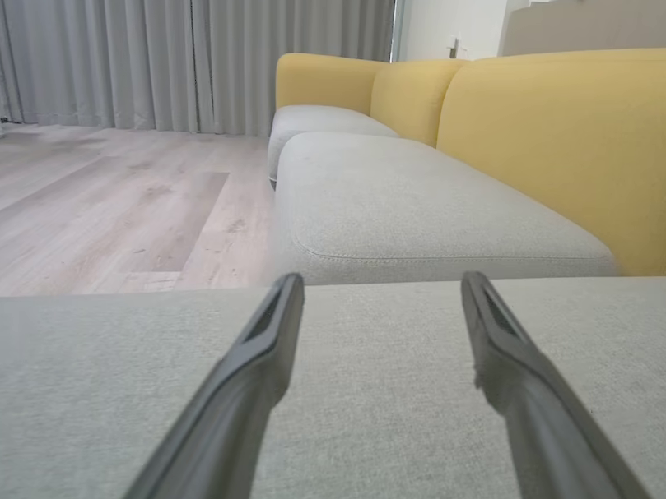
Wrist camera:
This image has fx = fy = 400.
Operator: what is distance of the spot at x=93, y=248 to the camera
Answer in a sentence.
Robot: The distance from the camera to the spot at x=93, y=248 is 1.30m.
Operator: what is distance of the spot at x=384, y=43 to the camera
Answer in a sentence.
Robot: The distance from the camera to the spot at x=384, y=43 is 3.31m.
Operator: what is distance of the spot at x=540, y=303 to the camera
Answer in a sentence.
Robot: The distance from the camera to the spot at x=540, y=303 is 0.35m.
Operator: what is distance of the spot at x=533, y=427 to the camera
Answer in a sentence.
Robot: The distance from the camera to the spot at x=533, y=427 is 0.06m.
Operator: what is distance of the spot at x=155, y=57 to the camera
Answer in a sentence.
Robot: The distance from the camera to the spot at x=155, y=57 is 3.21m.
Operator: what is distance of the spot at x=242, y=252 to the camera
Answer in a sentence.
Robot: The distance from the camera to the spot at x=242, y=252 is 1.31m.
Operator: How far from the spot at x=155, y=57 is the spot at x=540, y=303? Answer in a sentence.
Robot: A straight line from the spot at x=540, y=303 to the spot at x=155, y=57 would be 3.58m long.
